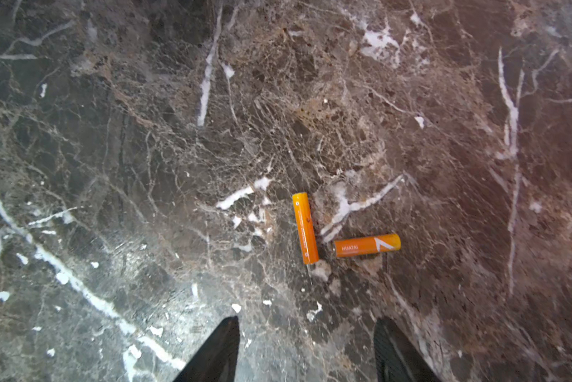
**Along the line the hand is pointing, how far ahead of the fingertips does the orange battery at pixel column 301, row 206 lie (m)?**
roughly 0.074m

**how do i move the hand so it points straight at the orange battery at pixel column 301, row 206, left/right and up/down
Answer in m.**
0.000m to the left and 0.009m up

